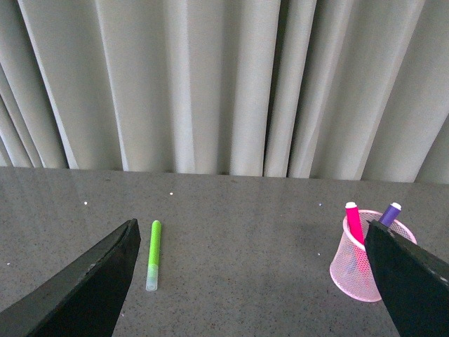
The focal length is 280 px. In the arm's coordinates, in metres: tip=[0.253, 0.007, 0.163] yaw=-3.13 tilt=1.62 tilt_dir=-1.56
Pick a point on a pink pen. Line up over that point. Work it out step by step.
Pink pen: at (353, 222)
Where the gripper would land: below the image
Gap right in the image ≈ 0.162 m
Gap up in the image ≈ 0.207 m
Image right, in the arm's axes = (cos(yaw), sin(yaw)) = (cos(-3.13), sin(-3.13)) = (-1.000, -0.012)
Image up, in the arm's axes = (-sin(yaw), cos(yaw)) = (0.012, -1.000)
Move = gap right × image right + gap up × image up = 0.162 × (-1.000, -0.012) + 0.207 × (0.012, -1.000) = (-0.160, -0.209) m
Target = tip + move = (0.253, 0.007) + (-0.160, -0.209) = (0.093, -0.202) m
Distance to move = √((-0.160)² + (-0.209)²) = 0.263 m
Lined up before the move (within 0.02 m)? 0.263 ≥ 0.02, so no
